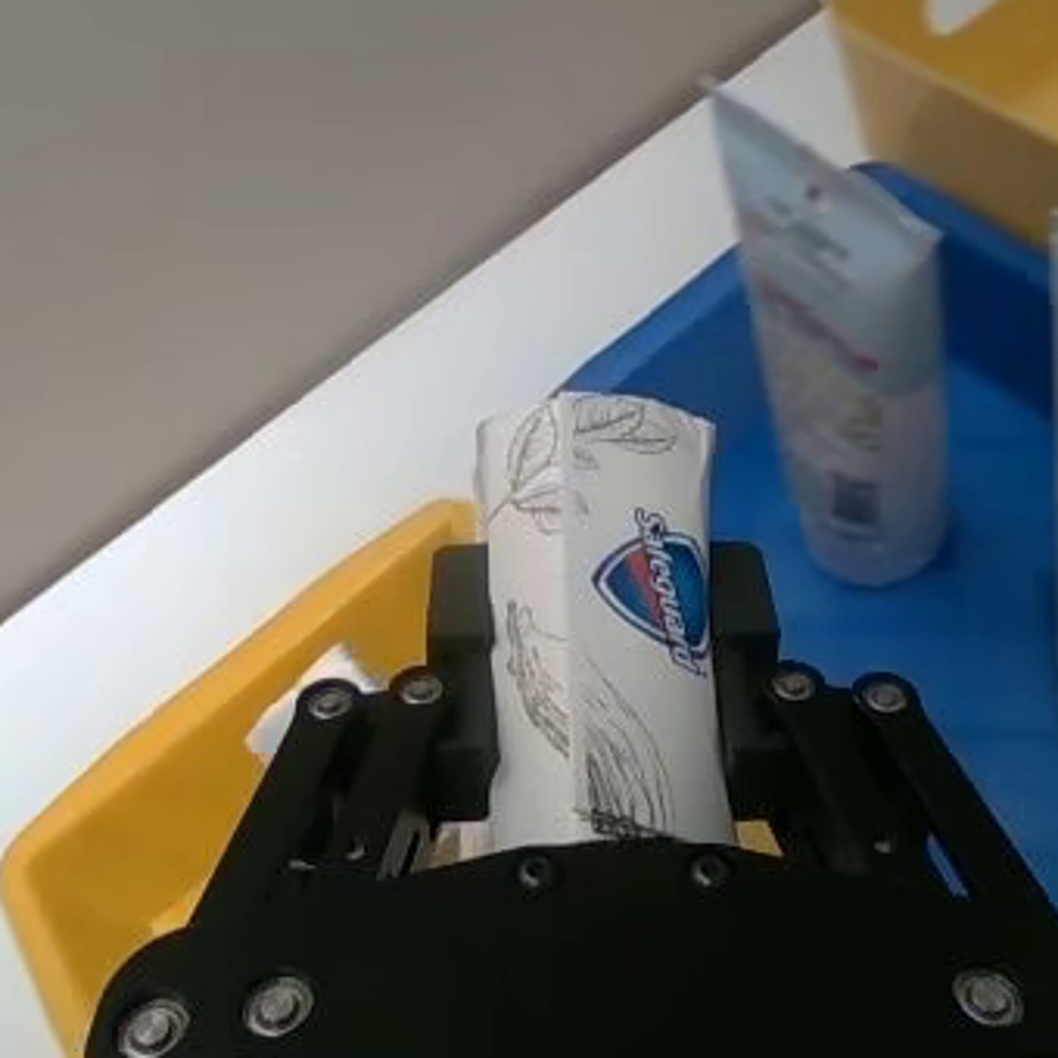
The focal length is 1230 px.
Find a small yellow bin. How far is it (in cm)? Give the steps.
Location: (104, 872)
Edges: (31, 974), (414, 515)
Apparent size = √((414 − 31)² + (974 − 515)²) = 598 px
Actual size ≈ 16.8 cm
Depth = focal length × actual size / apparent size = 1230 × 16.8 / 598 = 34.6 cm
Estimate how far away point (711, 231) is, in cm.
51.9
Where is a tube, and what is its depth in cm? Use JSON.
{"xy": [838, 259], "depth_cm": 27.7}
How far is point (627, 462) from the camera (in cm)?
16.5
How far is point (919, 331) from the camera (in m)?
0.29
